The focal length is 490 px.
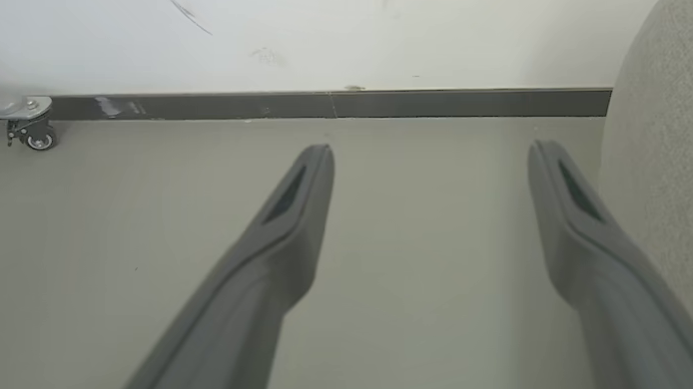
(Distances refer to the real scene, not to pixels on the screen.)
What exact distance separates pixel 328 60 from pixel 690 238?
49.6 centimetres

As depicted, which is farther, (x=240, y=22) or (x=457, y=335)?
(x=240, y=22)

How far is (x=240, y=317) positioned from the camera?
7.5cm

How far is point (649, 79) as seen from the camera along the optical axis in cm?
26.9

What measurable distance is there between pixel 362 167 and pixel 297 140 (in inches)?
4.39

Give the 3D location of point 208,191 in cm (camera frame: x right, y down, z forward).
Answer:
(-17.5, -0.6, 65.4)

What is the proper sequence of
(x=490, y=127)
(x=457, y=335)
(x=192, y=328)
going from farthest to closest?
1. (x=490, y=127)
2. (x=457, y=335)
3. (x=192, y=328)

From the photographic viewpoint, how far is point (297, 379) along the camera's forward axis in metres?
0.47

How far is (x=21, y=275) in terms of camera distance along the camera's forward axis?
0.62 metres

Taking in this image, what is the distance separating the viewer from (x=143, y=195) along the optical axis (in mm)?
670

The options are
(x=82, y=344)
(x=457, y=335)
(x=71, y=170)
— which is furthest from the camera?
(x=71, y=170)

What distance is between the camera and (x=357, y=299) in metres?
0.51

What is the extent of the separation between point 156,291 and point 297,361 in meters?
0.19

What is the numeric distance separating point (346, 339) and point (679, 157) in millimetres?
345

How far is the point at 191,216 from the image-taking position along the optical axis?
62.9 cm

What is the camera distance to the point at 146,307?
55.7 cm

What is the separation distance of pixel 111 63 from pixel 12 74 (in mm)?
179

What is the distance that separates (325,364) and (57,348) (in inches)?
11.03

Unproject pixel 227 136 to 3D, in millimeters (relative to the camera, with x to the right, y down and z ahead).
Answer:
(-170, -84, 720)

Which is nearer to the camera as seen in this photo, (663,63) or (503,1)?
(663,63)

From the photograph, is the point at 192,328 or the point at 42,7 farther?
the point at 42,7

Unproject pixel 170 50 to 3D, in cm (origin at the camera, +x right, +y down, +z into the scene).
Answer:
(-23.6, -19.4, 67.1)

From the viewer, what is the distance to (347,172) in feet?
2.06
